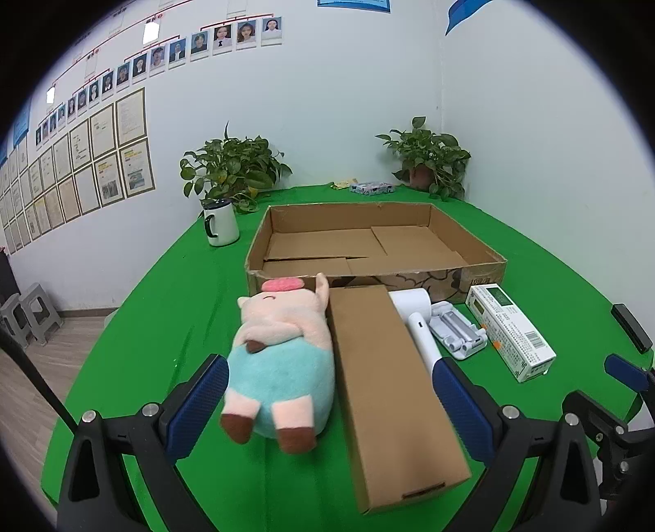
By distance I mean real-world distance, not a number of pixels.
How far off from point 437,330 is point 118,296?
6.430 ft

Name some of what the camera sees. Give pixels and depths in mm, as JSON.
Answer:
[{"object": "white-green box", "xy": [512, 327], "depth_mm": 269}, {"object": "small patterned pack", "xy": [373, 188], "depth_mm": 1022}, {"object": "white mug", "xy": [221, 223], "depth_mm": 576}, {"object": "plush pig", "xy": [283, 360], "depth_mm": 177}, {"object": "open shallow cardboard tray", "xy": [483, 252], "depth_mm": 422}, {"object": "white folding stand", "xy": [457, 330], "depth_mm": 301}]

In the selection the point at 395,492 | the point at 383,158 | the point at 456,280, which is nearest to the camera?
the point at 395,492

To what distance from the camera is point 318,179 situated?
1196 millimetres

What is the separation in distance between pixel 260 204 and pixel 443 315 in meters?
0.845

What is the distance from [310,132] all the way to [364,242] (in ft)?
2.683

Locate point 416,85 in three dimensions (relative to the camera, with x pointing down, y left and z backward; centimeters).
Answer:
(-101.8, -45.2, -95.1)

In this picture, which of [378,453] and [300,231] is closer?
[378,453]

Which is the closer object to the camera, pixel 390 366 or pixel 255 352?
pixel 255 352

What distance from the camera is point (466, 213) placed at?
846 millimetres

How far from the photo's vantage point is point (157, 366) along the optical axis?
0.275 metres

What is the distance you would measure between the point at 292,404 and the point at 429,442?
106 millimetres

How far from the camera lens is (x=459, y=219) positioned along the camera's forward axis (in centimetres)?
78.1

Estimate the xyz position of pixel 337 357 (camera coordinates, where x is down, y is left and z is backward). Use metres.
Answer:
(0.073, -0.008, -0.236)

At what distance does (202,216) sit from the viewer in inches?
34.61

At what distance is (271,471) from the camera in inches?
6.98

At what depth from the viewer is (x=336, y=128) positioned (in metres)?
1.064

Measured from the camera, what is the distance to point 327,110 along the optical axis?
101.0 cm
